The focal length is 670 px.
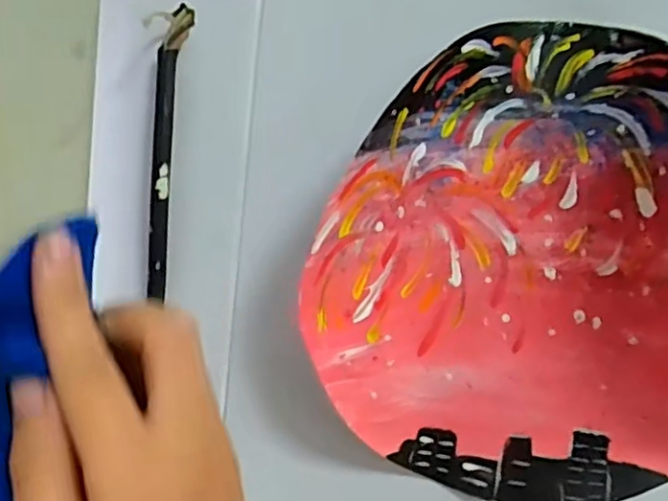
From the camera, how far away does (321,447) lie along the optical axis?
0.505 metres

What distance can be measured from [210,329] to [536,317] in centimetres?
23.6

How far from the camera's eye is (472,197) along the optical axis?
45.9 cm

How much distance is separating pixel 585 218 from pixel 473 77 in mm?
120

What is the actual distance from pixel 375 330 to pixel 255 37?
8.83 inches

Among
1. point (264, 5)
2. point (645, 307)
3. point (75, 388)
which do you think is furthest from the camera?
point (264, 5)

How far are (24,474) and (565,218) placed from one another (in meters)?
0.368

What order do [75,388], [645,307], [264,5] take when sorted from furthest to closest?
[264,5] → [645,307] → [75,388]

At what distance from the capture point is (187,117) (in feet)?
1.626

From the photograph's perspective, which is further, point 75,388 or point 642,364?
point 642,364

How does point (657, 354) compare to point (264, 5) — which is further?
point (264, 5)

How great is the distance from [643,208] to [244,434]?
0.322 metres

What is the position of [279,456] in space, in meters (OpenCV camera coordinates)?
(-0.042, 0.158, 0.509)

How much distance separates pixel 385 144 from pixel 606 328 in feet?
0.632

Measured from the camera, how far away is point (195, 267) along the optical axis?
19.71 inches

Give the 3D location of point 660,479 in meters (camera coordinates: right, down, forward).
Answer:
(0.214, 0.150, 0.440)

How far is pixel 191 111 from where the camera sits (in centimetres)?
49.5

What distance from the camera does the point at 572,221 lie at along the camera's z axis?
454mm

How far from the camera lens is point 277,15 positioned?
1.567 feet

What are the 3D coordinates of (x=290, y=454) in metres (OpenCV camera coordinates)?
(-0.033, 0.156, 0.509)

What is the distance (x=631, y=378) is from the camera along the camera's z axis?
44.7cm

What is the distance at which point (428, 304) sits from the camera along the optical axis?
464mm

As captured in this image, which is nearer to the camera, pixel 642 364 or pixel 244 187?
pixel 642 364
